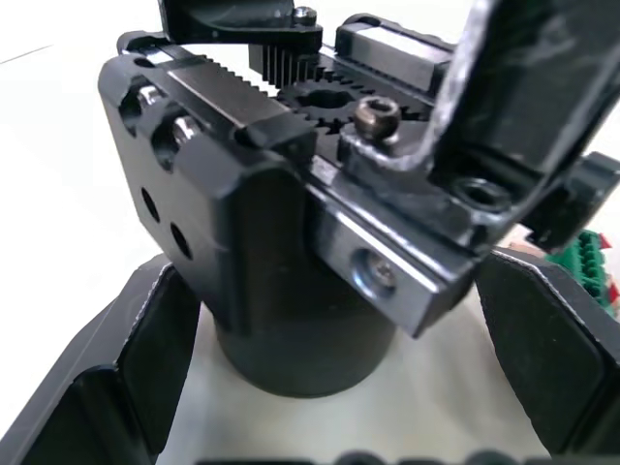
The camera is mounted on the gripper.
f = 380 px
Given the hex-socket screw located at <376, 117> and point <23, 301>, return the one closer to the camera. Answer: The hex-socket screw located at <376, 117>
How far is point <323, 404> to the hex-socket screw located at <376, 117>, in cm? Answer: 6.5 cm
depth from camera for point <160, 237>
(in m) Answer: 0.062 m
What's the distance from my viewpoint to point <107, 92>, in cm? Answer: 6.2 cm
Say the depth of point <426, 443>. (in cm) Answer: 8.1 cm
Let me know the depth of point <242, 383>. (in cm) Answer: 8.8 cm
